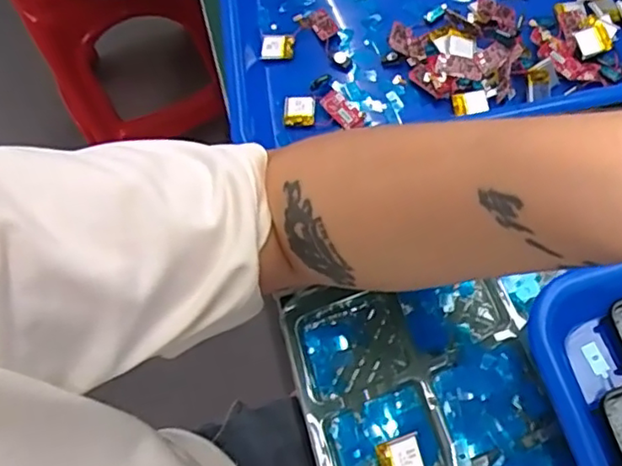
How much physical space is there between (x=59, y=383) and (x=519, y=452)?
194 millimetres

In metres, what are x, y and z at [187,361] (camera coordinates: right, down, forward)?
(-0.086, 0.092, 0.472)

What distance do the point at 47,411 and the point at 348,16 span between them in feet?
0.94

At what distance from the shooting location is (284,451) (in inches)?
19.45

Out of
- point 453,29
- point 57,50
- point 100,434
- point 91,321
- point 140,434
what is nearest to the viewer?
point 91,321

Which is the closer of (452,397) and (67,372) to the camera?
(67,372)

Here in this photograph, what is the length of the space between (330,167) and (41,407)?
132 mm

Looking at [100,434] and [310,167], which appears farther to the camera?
[100,434]

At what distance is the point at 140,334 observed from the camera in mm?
241

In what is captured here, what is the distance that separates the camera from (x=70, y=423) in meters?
0.25

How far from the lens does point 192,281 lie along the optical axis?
0.24 metres

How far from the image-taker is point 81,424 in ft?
0.84

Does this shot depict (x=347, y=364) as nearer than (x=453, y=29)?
Yes

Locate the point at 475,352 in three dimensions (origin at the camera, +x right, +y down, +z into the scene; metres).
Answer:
(0.083, 0.060, 0.297)

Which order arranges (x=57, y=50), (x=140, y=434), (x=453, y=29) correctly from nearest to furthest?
(x=140, y=434) < (x=453, y=29) < (x=57, y=50)

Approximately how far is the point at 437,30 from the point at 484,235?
0.25 m

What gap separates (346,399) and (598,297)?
0.13m

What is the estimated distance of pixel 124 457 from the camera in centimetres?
28.3

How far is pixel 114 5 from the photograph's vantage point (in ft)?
3.44

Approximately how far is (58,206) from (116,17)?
967 mm

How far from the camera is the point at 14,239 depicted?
0.687ft

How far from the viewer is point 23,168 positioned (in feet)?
0.75

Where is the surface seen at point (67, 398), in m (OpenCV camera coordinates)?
(-0.086, 0.059, 0.246)
